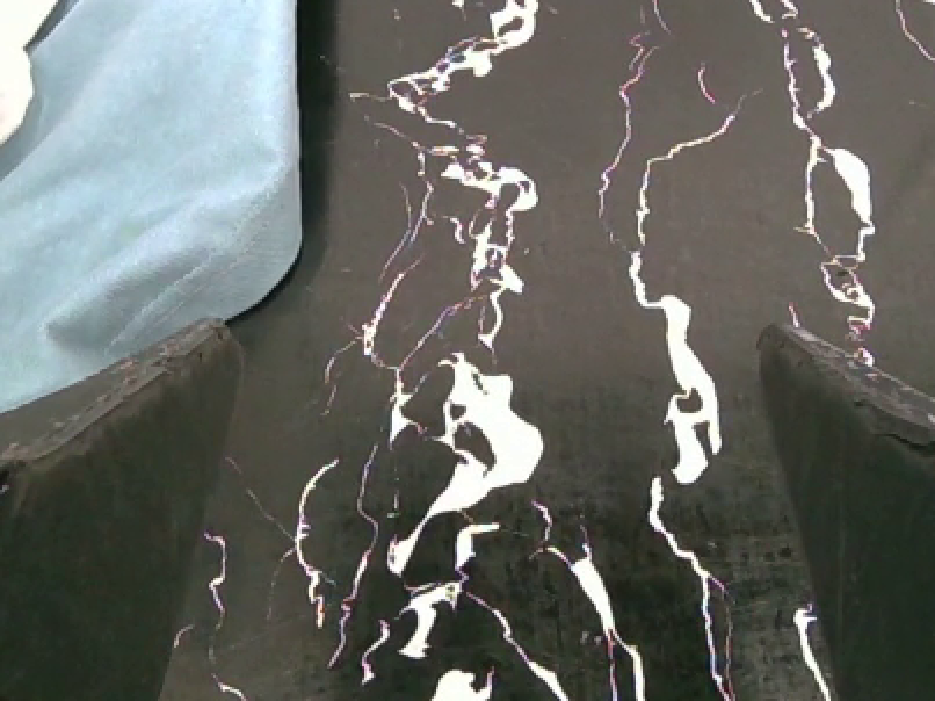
(1) How far is the cloth at pixel (131,217) from the end effector fingertips? Reply in plain English.
Solution: Distance from the claw tips to the cloth at pixel (131,217) is estimated at 15.8 centimetres.
